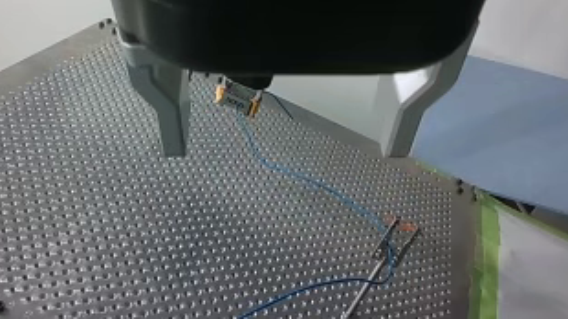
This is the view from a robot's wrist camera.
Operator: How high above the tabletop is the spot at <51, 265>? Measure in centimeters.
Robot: 0.0 centimeters
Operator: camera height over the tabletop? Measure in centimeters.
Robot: 52.4 centimeters
